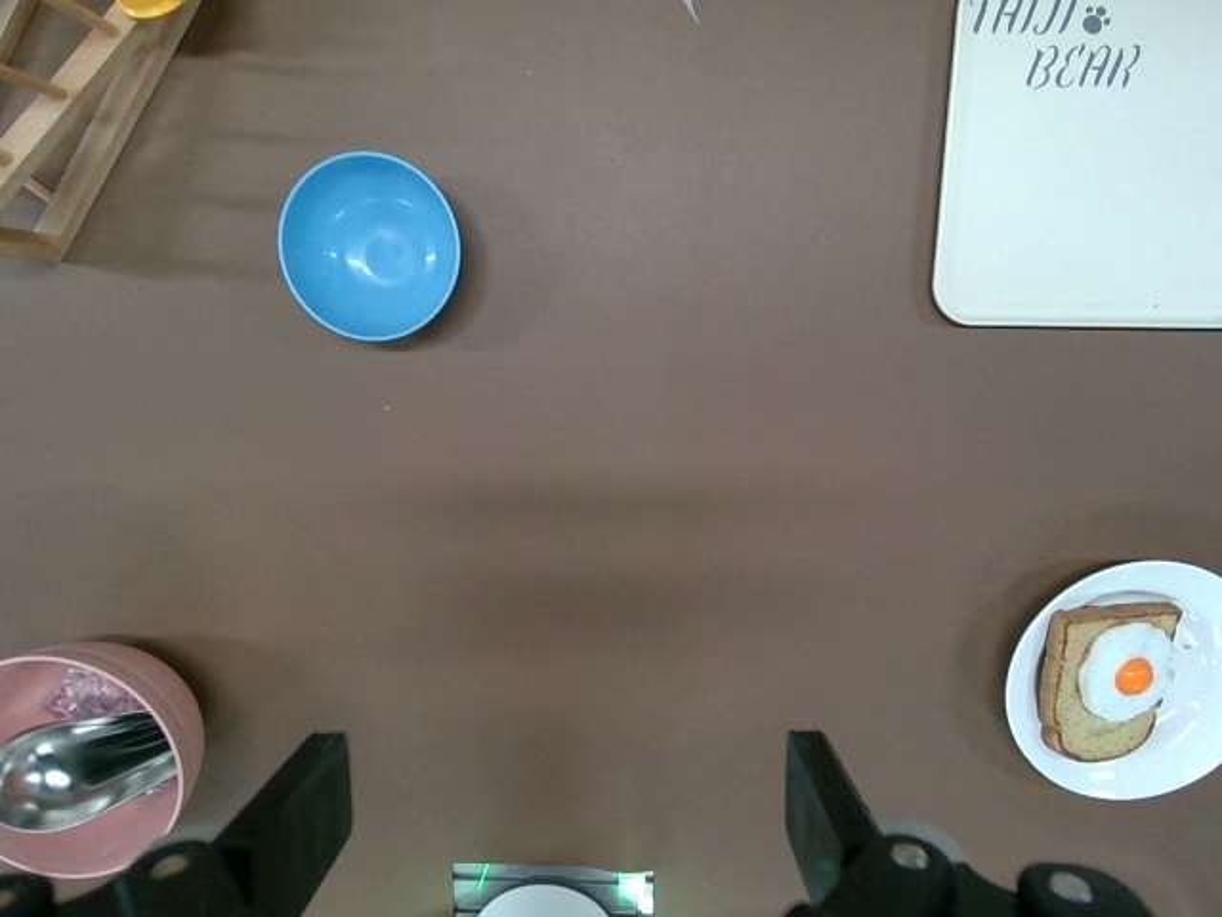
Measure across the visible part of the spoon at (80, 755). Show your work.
Physical size ≈ 8.0 cm
Opposite edges: (74, 722), (92, 816)
Size in pixels = √((92 - 74)² + (816 - 722)²) = 96 px
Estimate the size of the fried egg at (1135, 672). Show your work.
Physical size ≈ 8.2 cm
Opposite edges: (1079, 672), (1173, 672)
Size in pixels = 1173 - 1079 = 94 px
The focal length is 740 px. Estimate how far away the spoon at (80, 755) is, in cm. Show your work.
Depth = focal length × physical size / size in pixels = 740 × 8.0 / 96 = 61.7 cm
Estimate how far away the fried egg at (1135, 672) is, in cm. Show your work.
Depth = focal length × physical size / size in pixels = 740 × 8.2 / 94 = 64.6 cm
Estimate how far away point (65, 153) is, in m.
0.563
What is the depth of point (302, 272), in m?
0.552
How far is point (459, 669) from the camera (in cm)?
65.8
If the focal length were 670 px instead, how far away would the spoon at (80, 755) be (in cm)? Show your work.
Depth = focal length × physical size / size in pixels = 670 × 8.0 / 96 = 55.8 cm
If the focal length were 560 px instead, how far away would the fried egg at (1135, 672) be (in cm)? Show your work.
Depth = focal length × physical size / size in pixels = 560 × 8.2 / 94 = 48.9 cm
